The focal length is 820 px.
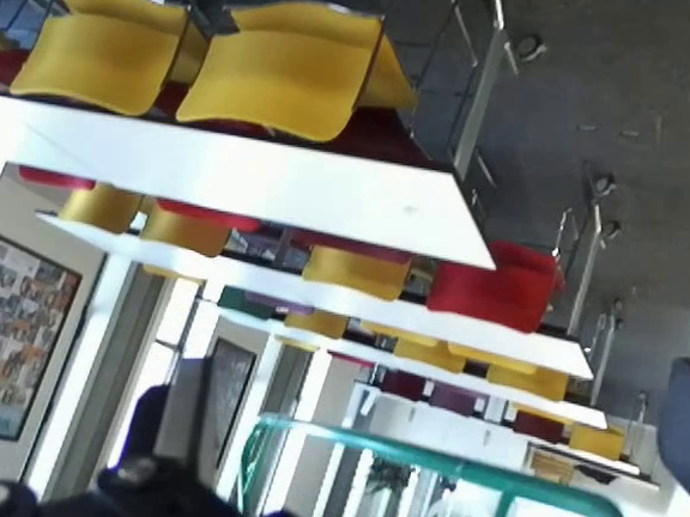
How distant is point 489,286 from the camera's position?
3.156 metres

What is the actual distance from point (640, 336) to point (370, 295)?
246.7cm

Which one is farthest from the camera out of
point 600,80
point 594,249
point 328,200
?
point 594,249

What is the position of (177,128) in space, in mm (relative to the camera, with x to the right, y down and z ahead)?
(-450, -348, 2177)

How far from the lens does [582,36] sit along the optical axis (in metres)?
2.463

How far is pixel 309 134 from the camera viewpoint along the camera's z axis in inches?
73.36

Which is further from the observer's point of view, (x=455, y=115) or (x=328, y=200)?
(x=455, y=115)

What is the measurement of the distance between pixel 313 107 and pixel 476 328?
1.732 metres

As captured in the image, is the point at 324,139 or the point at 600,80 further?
the point at 600,80

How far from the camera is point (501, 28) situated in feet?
7.667

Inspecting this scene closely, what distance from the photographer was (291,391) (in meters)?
7.124

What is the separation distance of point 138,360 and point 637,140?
4423mm

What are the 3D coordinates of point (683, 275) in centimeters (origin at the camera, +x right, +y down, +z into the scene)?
(159.8, 8.6, 406.2)

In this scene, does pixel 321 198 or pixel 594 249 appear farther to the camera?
pixel 594 249

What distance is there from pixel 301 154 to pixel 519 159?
1554mm

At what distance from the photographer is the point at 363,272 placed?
11.609 ft

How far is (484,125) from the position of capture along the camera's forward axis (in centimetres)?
318.3

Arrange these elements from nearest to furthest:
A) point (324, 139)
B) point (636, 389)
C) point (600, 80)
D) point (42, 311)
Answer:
point (324, 139) < point (600, 80) < point (42, 311) < point (636, 389)

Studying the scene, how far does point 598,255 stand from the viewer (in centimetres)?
413.0

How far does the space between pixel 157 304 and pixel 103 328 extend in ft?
1.903

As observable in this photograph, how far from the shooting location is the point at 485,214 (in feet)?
13.331

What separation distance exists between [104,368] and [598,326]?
11.408 ft

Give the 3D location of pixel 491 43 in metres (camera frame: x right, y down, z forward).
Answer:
(0.406, -0.603, 2.371)
